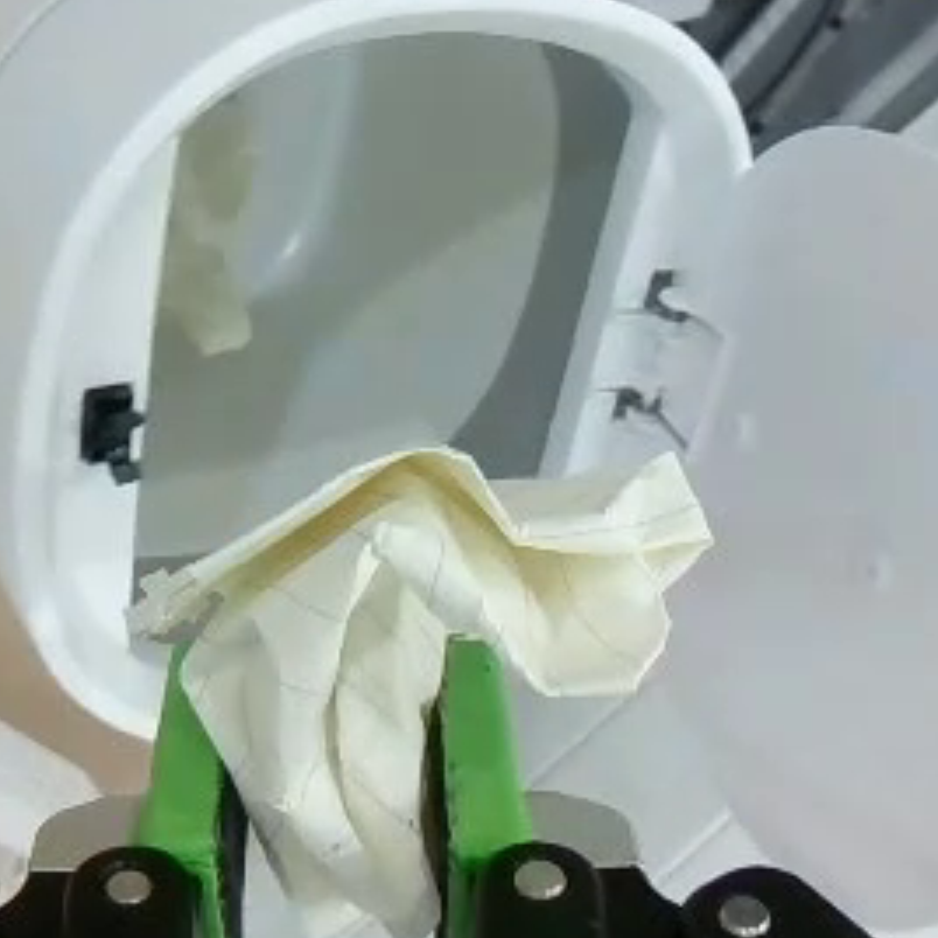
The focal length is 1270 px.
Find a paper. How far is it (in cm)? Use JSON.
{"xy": [320, 617], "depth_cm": 12.3}
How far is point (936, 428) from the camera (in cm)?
16.7
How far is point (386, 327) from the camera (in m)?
0.298
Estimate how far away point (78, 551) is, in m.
0.182
